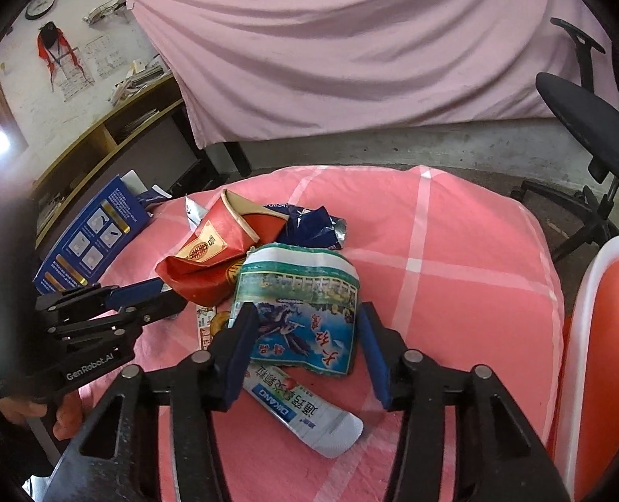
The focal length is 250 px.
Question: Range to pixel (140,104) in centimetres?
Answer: 72.7

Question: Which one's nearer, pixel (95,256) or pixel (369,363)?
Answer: pixel (369,363)

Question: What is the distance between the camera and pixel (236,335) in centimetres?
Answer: 9.0

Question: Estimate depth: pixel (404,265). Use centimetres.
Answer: 14.2

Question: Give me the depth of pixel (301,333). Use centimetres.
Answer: 11.6

